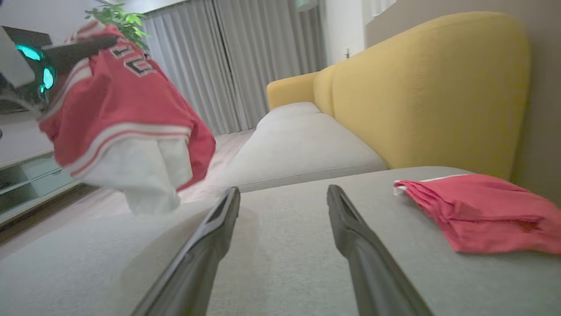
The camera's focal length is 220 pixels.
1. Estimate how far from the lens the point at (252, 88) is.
361.3 cm
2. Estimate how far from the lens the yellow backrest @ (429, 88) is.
51.1 cm
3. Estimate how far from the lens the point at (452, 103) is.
51.2 cm
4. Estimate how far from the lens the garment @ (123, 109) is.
25.1 cm
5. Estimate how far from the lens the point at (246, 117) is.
378.0 cm
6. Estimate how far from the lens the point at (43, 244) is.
43.5 cm
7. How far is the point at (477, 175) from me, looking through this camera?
32.6 cm
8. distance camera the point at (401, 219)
31.0 cm
